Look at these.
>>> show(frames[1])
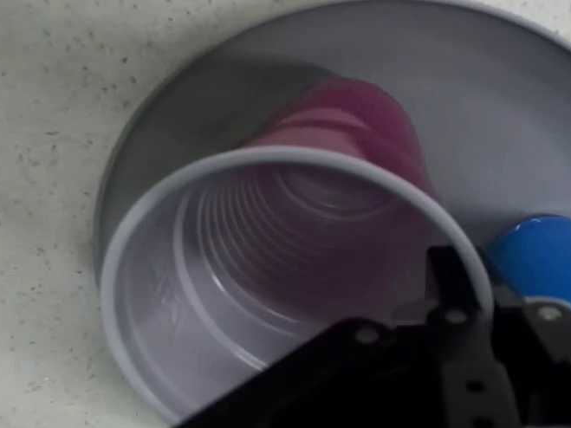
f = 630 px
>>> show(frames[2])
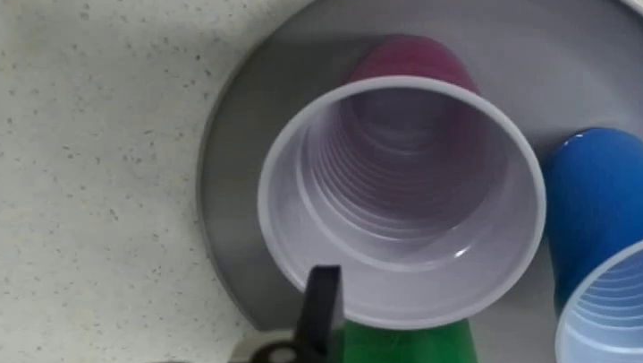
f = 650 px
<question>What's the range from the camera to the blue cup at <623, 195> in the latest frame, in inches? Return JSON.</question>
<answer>{"answer_in": 9.4}</answer>
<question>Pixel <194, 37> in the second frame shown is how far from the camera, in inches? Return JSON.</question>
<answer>{"answer_in": 12.5}</answer>
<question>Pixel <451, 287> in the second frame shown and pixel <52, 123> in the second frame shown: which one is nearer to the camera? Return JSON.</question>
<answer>{"answer": "pixel <451, 287> in the second frame shown"}</answer>
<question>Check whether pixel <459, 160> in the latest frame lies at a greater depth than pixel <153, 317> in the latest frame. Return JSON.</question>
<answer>{"answer": false}</answer>
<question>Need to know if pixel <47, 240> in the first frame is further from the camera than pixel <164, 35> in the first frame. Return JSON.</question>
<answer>{"answer": true}</answer>
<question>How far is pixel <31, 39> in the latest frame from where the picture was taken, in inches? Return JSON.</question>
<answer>{"answer_in": 12.9}</answer>
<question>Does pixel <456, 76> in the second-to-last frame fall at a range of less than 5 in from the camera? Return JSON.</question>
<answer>{"answer": false}</answer>
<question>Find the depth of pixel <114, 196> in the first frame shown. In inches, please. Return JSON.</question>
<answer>{"answer_in": 11.3}</answer>
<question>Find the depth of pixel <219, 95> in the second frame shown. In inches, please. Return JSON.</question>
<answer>{"answer_in": 12.3}</answer>
